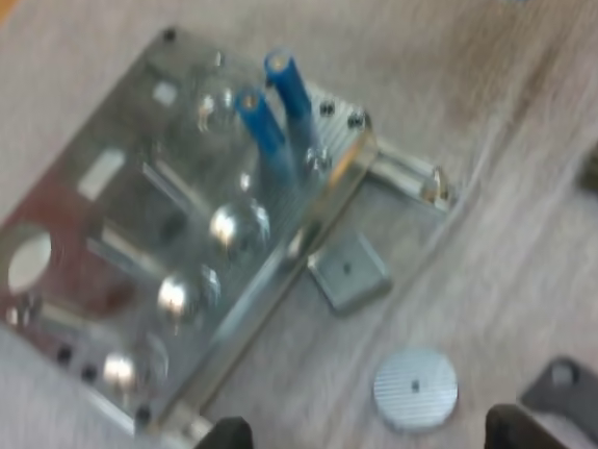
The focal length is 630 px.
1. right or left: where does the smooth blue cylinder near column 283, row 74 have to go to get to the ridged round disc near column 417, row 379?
right
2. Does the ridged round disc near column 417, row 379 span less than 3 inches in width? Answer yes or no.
yes
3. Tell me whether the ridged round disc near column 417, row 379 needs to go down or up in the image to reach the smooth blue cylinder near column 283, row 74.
up
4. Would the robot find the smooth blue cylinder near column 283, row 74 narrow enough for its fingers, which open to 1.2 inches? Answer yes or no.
yes
